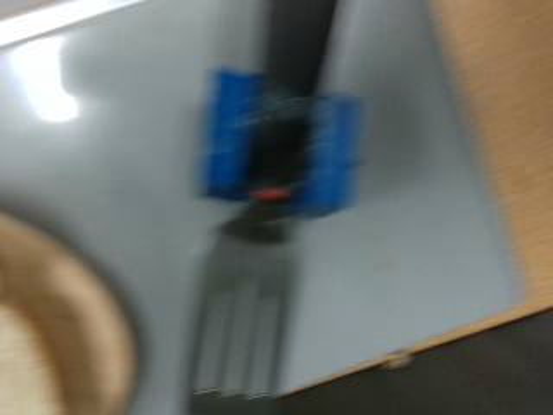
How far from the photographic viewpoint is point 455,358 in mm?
481

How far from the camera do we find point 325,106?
6.88 inches

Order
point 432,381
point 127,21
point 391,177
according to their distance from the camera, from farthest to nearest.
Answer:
point 432,381 > point 391,177 > point 127,21

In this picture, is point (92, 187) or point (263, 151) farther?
point (92, 187)

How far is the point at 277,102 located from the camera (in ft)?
0.547

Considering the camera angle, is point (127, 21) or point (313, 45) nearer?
point (313, 45)

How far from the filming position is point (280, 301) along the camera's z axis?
9.01 inches

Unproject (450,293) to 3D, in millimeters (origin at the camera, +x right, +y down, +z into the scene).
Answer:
(75, 40, 242)

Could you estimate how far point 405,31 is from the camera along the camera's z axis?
0.219 meters

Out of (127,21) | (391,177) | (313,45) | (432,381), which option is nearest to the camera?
(313,45)

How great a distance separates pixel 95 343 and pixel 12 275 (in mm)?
40

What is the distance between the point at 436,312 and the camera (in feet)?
0.795

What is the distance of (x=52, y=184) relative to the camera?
21.0 cm

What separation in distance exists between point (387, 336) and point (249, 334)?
6.3 centimetres

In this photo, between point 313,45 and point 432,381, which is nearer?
point 313,45

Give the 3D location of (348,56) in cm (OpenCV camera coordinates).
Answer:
(2.6, -6.1, 21.8)

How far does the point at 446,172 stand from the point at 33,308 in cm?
17.6

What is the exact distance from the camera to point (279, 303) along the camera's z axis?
0.229 m

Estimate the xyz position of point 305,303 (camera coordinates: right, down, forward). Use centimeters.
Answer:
(0.9, 4.3, 23.4)

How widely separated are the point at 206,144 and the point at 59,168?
7.4 centimetres

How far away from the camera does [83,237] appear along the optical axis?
21.6cm

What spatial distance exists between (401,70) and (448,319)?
0.373 feet

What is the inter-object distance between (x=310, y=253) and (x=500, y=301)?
0.304ft
